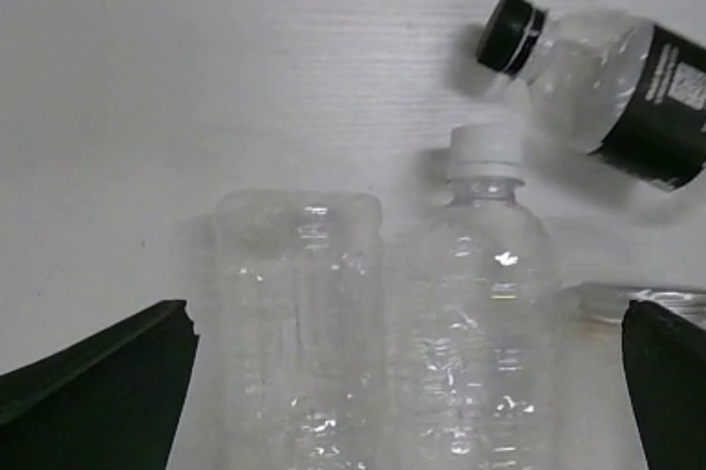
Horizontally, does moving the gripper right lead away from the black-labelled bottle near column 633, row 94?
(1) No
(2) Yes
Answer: (1)
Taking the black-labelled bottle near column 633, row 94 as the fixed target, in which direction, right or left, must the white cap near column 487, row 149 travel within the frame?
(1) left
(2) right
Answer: (2)
